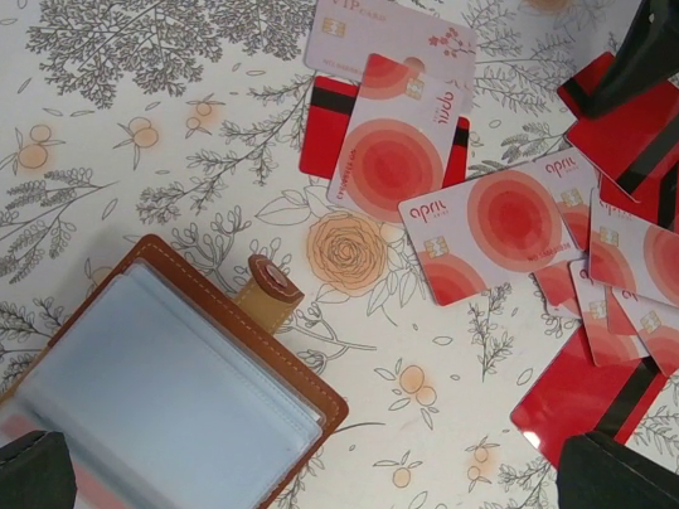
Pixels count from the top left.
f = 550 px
Query: Which object has the greater depth, the spot at <164, 170> or the card holder located at <174, 406>?
Result: The spot at <164, 170> is the more distant one.
Query: Please compute the straight-line distance between the spot at <164, 170> and the card holder located at <174, 406>.
Result: Around 10.4 centimetres, point to point.
Query: camera to the spot at <204, 417> distance pls
Result: It's roughly 19.7 centimetres from the lens.
Query: Kindly provide the distance between the spot at <304, 432> and the spot at <213, 304>.
Result: Roughly 5.9 centimetres.
Query: Does the spot at <304, 432> appear deeper in the image than the spot at <467, 266>? Write 1 for yes and 0 for no.
Result: 0
